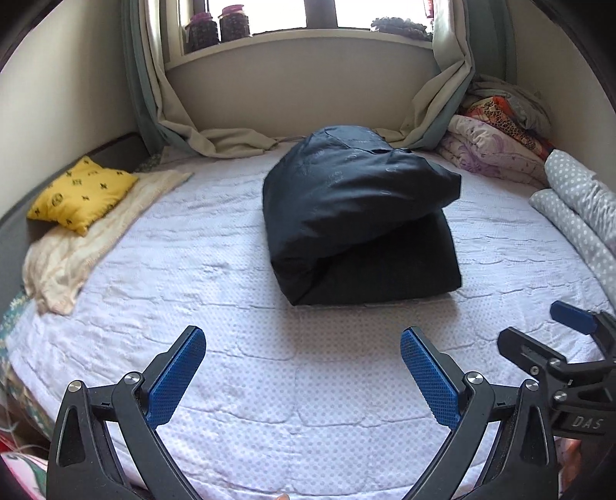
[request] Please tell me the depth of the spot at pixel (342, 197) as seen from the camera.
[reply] The depth is 0.245m.
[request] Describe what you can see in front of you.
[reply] I'm looking over a bed with a pale quilted cover, and a dark, puffy folded item that looks like a jacket lies in the middle. There are cushions and folded bedding around the sides. Behind the bed, curtains hang on either side of a window with containers on its sill.
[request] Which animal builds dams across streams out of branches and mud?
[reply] The beaver
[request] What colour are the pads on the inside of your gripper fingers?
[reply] Blue
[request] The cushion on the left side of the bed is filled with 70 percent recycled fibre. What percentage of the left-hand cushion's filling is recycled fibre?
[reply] Its filling is 70 percent recycled fibre.
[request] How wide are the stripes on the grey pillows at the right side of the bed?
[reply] Those pillows aren't striped; they have a pattern of small dots.
